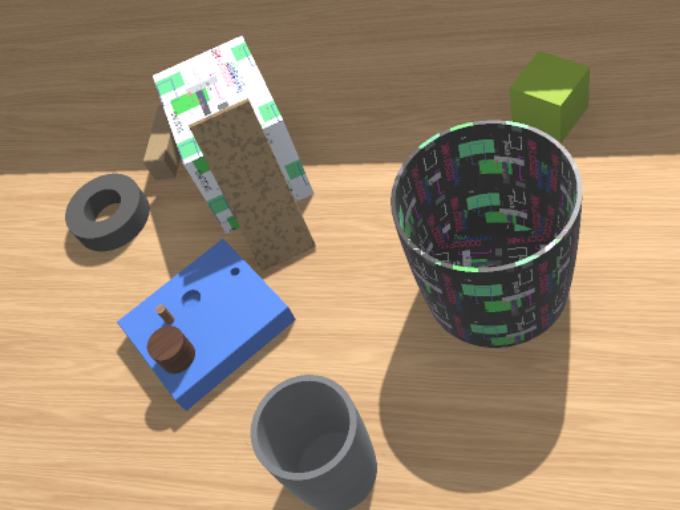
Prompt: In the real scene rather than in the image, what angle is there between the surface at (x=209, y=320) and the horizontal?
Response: About 0°

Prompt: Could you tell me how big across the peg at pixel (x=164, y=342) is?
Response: About 2.5 cm

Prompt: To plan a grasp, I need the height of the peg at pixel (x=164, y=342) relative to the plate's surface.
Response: About 2.1 cm

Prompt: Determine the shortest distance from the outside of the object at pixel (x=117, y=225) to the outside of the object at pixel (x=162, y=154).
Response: About 1.5 cm

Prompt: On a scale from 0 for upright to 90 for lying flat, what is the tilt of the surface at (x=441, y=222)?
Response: About 5°

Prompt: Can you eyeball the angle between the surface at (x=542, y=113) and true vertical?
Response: About 0°

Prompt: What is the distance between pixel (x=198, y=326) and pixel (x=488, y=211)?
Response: About 21.4 cm

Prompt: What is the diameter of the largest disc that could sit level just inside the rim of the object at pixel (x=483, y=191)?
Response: About 10.2 cm

